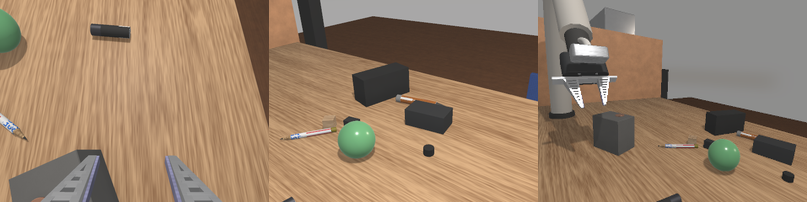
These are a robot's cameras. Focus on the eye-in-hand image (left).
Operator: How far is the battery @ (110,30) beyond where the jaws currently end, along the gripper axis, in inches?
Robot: approx. 8.1 inches
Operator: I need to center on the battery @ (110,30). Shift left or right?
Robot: left
